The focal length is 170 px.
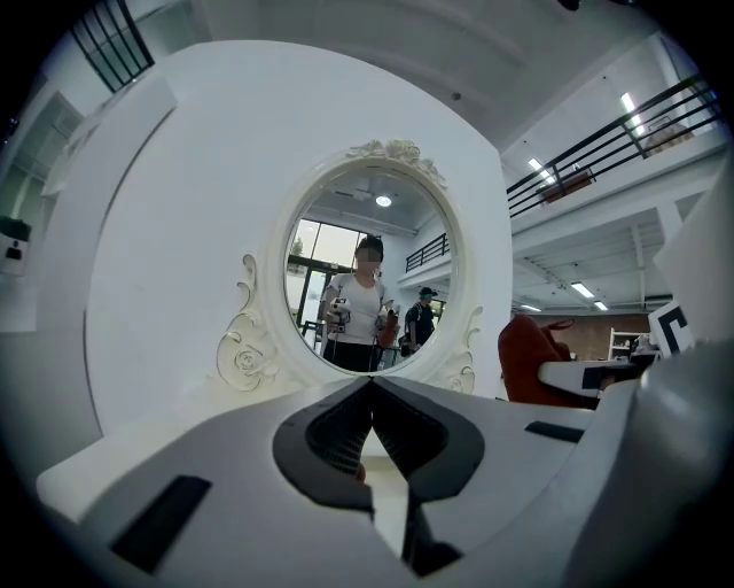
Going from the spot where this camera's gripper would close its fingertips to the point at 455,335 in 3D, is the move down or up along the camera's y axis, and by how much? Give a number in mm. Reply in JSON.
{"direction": "down", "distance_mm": 59}

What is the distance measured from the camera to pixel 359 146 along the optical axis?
38.4 cm

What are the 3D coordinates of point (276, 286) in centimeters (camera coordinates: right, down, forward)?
(-19.0, -1.1, 33.4)

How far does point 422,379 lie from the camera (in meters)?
0.382

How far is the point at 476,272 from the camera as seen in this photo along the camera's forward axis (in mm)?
439

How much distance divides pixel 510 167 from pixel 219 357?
5.113 m

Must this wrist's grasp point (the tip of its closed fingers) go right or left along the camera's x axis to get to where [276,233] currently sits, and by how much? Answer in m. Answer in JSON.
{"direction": "left", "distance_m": 0.206}

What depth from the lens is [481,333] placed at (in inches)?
17.29

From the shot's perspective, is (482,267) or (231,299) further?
(482,267)

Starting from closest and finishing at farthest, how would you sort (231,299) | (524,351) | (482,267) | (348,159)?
(524,351) < (231,299) < (348,159) < (482,267)

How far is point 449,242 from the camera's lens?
455 mm

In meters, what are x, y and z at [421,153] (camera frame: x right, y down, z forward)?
(0.149, -0.395, 0.407)

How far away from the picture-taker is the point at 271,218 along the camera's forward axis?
13.32 inches

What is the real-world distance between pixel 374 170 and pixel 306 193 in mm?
207

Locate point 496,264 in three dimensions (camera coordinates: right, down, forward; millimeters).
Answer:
(417, -89, 494)

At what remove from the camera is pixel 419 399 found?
0.075 meters

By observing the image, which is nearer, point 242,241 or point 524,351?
point 524,351

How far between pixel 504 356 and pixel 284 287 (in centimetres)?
40.8

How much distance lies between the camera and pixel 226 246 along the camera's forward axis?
1.051 feet

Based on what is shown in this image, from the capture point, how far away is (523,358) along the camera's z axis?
0.152 meters

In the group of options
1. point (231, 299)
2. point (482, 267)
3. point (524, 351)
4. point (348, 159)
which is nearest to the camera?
point (524, 351)

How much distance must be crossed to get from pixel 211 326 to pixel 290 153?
1.537 ft

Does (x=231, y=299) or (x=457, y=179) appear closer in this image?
(x=231, y=299)

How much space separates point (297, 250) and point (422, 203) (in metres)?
0.364

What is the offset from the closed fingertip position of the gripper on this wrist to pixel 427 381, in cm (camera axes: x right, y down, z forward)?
(13.4, 16.7, 27.4)

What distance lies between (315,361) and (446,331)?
0.323 meters

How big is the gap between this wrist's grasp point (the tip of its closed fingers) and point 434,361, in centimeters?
34.2
